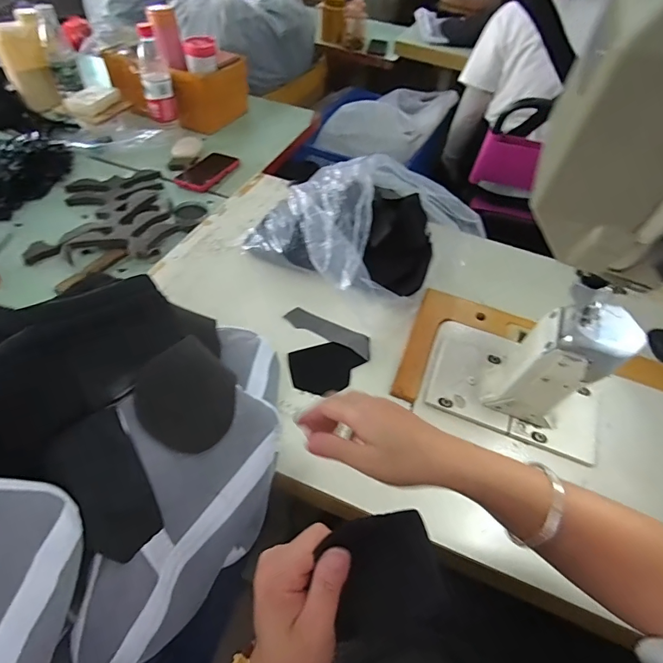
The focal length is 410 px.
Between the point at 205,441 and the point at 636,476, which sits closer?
the point at 205,441

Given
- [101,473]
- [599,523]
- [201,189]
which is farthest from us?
[201,189]

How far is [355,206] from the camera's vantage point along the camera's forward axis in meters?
0.557

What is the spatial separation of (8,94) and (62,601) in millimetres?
1233

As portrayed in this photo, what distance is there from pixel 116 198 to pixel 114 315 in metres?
0.514

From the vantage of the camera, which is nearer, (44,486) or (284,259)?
(44,486)

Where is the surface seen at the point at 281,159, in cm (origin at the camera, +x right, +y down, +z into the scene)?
(-13.0, -44.5, 107.2)

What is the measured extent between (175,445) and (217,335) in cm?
15.9

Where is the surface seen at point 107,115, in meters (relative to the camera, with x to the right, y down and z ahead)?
(-0.529, -0.510, 0.977)

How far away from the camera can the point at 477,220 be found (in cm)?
64.9

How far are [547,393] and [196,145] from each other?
0.951 metres

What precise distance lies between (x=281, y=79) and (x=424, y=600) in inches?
60.66

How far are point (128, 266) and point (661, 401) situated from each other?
817 millimetres

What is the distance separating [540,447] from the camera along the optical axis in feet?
1.582

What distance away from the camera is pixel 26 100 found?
103.4 centimetres

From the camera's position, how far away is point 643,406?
0.503 m

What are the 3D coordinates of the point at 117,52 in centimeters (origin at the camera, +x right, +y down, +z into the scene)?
(-54.1, -70.6, 104.7)

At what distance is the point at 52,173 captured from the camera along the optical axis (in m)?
0.868

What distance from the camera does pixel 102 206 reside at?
0.797 meters

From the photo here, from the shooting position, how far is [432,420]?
1.654ft

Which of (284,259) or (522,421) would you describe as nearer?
(522,421)

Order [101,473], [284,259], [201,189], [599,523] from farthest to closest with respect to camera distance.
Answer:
[201,189] → [284,259] → [101,473] → [599,523]

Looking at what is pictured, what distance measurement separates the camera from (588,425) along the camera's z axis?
491mm
